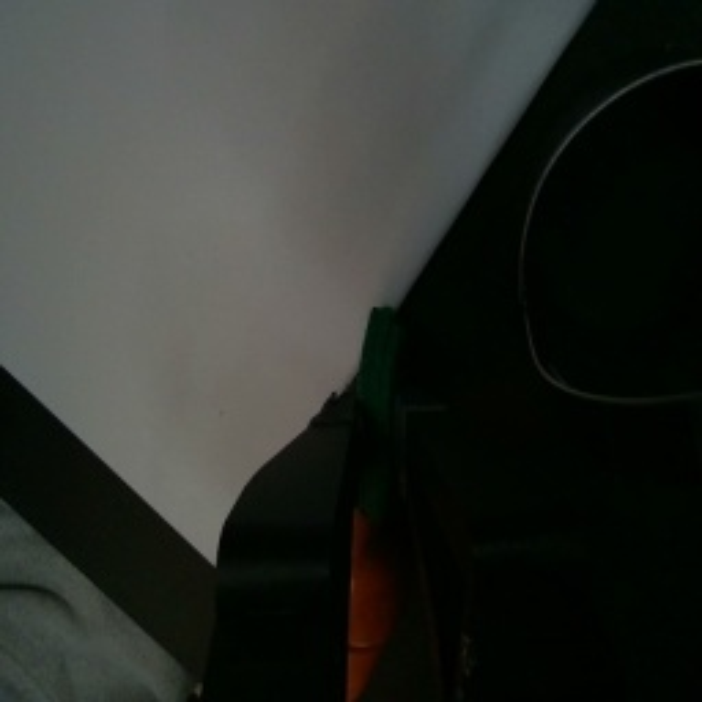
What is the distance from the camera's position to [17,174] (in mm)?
169

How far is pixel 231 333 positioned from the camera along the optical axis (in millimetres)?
165

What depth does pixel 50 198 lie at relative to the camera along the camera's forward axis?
0.17 meters

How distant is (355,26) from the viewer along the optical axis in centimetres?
11.8

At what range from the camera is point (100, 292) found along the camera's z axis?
0.585 feet

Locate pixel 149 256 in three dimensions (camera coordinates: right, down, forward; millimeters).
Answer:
(-78, -27, 164)

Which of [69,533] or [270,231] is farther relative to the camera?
[69,533]

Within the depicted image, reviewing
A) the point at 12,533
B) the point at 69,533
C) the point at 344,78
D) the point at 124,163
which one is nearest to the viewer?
the point at 344,78

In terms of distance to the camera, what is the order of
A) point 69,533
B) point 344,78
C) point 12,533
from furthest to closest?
point 12,533 > point 69,533 > point 344,78

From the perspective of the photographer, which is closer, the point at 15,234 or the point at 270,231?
the point at 270,231

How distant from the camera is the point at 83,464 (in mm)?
227

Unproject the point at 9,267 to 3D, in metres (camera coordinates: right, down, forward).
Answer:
(-0.152, -0.027, 0.188)

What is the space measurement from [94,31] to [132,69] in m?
0.01

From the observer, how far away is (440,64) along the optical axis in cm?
11.5

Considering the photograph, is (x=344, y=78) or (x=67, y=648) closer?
(x=344, y=78)

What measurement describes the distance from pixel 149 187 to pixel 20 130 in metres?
0.06

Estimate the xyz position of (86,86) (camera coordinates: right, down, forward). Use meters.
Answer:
(-0.093, -0.068, 0.148)

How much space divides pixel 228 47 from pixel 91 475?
0.18 meters

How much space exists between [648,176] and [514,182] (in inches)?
1.33

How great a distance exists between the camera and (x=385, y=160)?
127 millimetres

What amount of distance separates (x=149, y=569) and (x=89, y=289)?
12.9 cm

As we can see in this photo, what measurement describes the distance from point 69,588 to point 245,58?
0.62 m

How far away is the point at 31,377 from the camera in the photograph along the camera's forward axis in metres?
0.21
